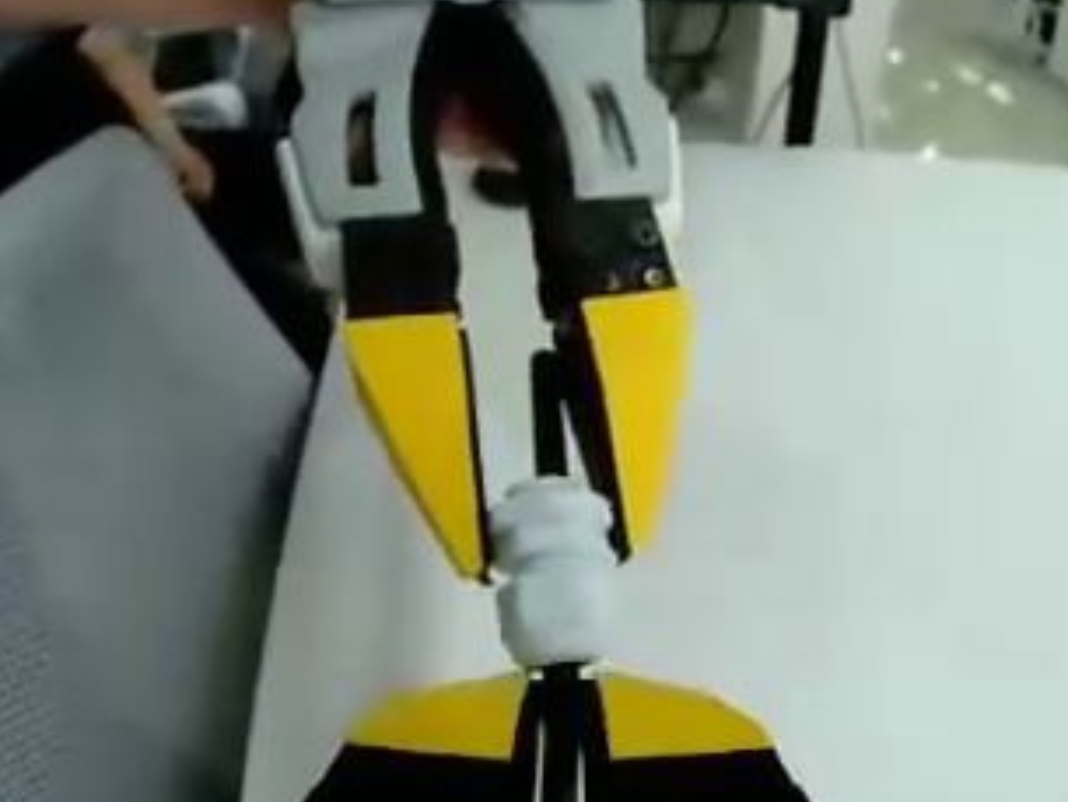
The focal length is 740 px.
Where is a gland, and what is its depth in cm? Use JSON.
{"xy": [555, 551], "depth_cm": 11.9}
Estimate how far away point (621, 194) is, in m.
0.153
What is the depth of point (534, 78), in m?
0.166
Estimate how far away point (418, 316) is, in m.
0.135
